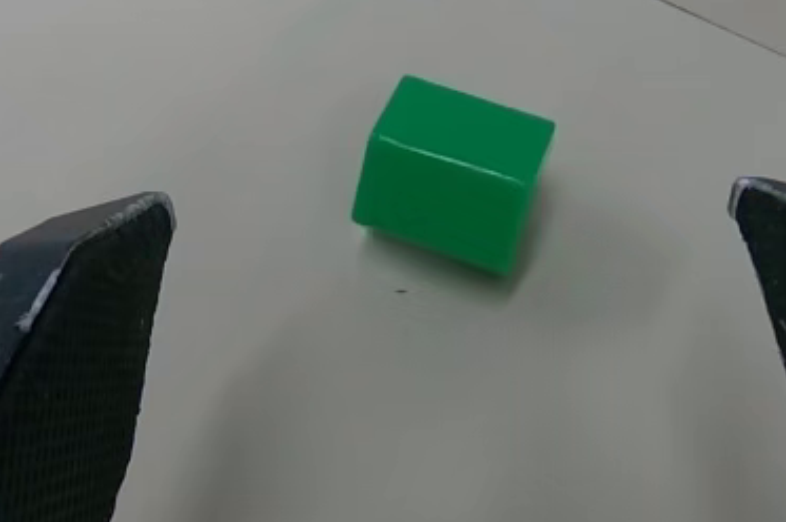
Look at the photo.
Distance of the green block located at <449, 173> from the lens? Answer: About 0.136 m.
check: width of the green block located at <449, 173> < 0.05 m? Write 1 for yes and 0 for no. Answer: 1
